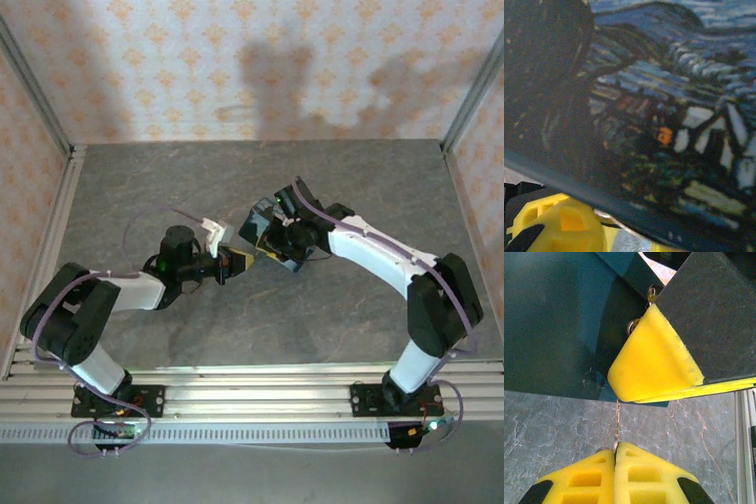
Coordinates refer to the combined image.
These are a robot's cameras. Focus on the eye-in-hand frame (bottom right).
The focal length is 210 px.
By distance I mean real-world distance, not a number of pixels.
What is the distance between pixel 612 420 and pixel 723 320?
0.637 feet

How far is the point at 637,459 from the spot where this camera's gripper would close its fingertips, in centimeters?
1.9

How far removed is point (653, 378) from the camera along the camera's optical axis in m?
0.083

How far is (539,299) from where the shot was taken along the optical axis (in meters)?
0.068

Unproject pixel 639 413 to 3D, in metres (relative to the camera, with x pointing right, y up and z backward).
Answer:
(0.013, -0.049, -0.285)

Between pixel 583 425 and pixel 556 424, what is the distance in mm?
30

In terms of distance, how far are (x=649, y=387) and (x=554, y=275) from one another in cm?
5.4

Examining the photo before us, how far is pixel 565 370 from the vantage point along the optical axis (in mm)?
86

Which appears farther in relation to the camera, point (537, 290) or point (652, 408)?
point (652, 408)

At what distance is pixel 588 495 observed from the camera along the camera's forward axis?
5.8 cm

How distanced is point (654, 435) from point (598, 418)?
3.42 inches

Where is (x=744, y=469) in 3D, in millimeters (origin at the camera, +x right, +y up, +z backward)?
(196, -156, -368)

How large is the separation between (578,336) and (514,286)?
0.101 feet

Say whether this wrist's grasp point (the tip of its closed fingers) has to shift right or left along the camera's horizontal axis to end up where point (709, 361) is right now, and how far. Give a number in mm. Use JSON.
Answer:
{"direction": "right", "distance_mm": 34}

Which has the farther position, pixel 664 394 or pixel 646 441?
pixel 646 441

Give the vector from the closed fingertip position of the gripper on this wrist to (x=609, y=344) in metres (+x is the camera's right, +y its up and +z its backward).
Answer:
(-0.003, 0.051, -0.008)

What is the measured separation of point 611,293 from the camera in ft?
0.300

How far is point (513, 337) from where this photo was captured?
6.5cm

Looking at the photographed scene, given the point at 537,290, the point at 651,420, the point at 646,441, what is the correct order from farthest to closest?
the point at 651,420, the point at 646,441, the point at 537,290

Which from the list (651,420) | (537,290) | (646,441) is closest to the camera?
(537,290)

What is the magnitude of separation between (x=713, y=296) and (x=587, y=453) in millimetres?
178

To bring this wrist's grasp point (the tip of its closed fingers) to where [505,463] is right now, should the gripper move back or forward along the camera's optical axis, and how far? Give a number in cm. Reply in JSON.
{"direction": "forward", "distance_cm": 5.9}

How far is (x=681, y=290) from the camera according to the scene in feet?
0.262

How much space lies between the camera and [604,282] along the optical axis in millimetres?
87

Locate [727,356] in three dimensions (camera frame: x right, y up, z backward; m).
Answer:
(0.033, 0.007, -0.073)

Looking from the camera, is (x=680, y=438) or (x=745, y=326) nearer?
(x=745, y=326)

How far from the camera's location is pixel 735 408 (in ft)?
1.653
